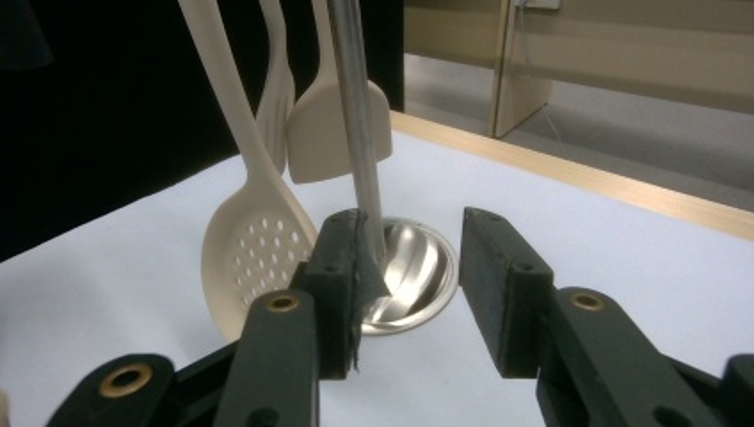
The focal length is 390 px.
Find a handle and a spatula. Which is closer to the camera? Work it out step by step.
Handle: at (223, 82), depth ≈ 15.7 cm
Spatula: at (260, 235), depth ≈ 20.7 cm
Depths: 15.7 < 20.7
Answer: handle
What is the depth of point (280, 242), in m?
0.20
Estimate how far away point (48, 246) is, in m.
0.41
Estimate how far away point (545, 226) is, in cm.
39.0
